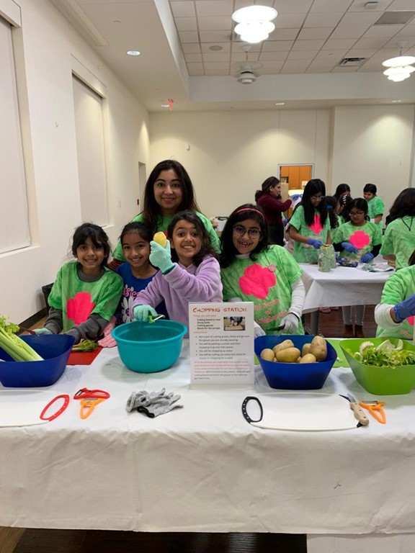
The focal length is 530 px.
Is the breadth of the girl wearing glasses at (358, 250) smaller than 0.5 m?
Yes
Next: overall length of the girl wearing glasses at (358, 250). Report lengths in metres. A rough figure will do.
1.3 m
The blue plastic bowl at (294, 369) and the girl wearing glasses at (358, 250): which one is nearer to the camera?
The blue plastic bowl
narrower than 0.5 m, the teal plastic bowl at (149, 344)?
Yes
Am I right that the blue plastic bowl at (294, 369) is wider than 0.6 m?
No
Is the blue rubber glove at (161, 257) more than 0.062 m wide, edge to edge?
Yes
